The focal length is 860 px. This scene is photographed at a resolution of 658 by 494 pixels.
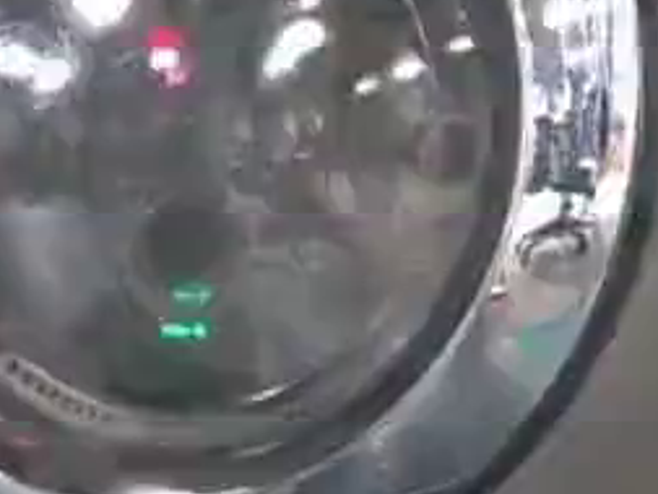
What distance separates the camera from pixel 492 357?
0.530 m

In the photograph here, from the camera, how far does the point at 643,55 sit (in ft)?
1.721

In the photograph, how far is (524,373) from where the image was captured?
0.532m

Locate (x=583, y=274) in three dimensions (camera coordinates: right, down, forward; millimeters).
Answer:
(156, 18, 528)

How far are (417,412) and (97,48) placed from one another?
0.325 meters

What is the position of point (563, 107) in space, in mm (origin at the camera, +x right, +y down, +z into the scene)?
(139, -81, 522)

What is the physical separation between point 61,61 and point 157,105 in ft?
0.239

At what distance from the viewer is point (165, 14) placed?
59.6 centimetres

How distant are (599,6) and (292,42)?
0.196 meters

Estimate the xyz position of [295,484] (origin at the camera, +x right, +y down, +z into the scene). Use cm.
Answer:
(-2.2, 15.1, 53.4)

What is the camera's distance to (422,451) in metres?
0.535

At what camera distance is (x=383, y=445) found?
0.533m

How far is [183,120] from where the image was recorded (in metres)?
0.599

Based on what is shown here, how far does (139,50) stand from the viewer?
59.8 centimetres

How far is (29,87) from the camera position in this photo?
0.606 metres

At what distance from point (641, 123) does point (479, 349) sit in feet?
0.547
